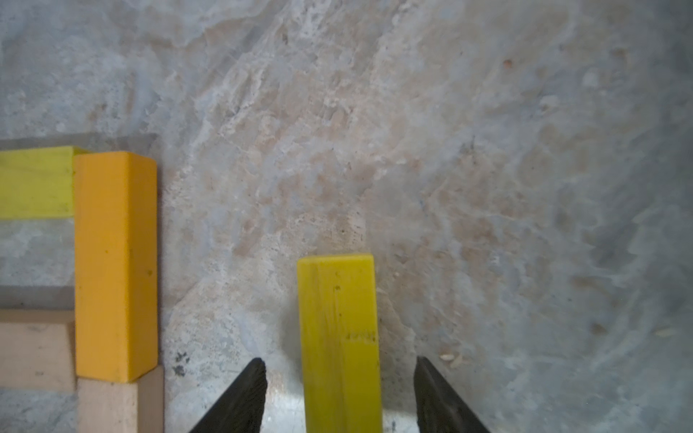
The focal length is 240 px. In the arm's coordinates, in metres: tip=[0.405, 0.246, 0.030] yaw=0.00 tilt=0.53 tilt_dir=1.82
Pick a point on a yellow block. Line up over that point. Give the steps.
Yellow block: pixel (338, 311)
Going straight down, the gripper lands at: (337, 368)
Error right in the picture ≈ 0.001 m
Error up in the picture ≈ 0.022 m
Picture right, in the arm's axes = (cos(yaw), sin(yaw)) = (cos(0.00), sin(0.00)) = (1.000, 0.000)
Picture up, in the arm's axes = (-sin(yaw), cos(yaw)) = (0.000, 1.000)
Move = error right × picture right + error up × picture up = 0.001 × (1.000, 0.000) + 0.022 × (0.000, 1.000) = (0.001, 0.022) m
New position = tip + move = (0.405, 0.246) + (0.001, 0.022) = (0.406, 0.268) m
Distance to move = √(0.001² + 0.022²) = 0.022 m
Lined up before moving (within 0.02 m)? 0.022 ≥ 0.02, so no
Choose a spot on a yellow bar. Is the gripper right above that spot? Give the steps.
Yellow bar: pixel (47, 160)
Going straight down, the gripper lands at: (337, 368)
Error right in the picture ≈ -0.134 m
Error up in the picture ≈ 0.080 m
Picture right, in the arm's axes = (cos(yaw), sin(yaw)) = (cos(0.00), sin(0.00)) = (1.000, 0.000)
Picture up, in the arm's axes = (-sin(yaw), cos(yaw)) = (0.000, 1.000)
Move = error right × picture right + error up × picture up = -0.134 × (1.000, 0.000) + 0.080 × (0.000, 1.000) = (-0.134, 0.080) m
New position = tip + move = (0.405, 0.246) + (-0.134, 0.080) = (0.271, 0.326) m
Distance to move = √((-0.134)² + 0.080²) = 0.156 m
Lined up (within 0.02 m)? 0.156 ≥ 0.02, so no
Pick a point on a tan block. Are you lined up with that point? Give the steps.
Tan block: pixel (116, 408)
Going straight down, the gripper lands at: (337, 368)
Error right in the picture ≈ -0.099 m
Error up in the picture ≈ -0.024 m
Picture right, in the arm's axes = (cos(yaw), sin(yaw)) = (cos(0.00), sin(0.00)) = (1.000, 0.000)
Picture up, in the arm's axes = (-sin(yaw), cos(yaw)) = (0.000, 1.000)
Move = error right × picture right + error up × picture up = -0.099 × (1.000, 0.000) + (-0.024) × (0.000, 1.000) = (-0.099, -0.024) m
New position = tip + move = (0.405, 0.246) + (-0.099, -0.024) = (0.306, 0.222) m
Distance to move = √((-0.099)² + (-0.024)²) = 0.102 m
Lined up (within 0.02 m)? 0.102 ≥ 0.02, so no
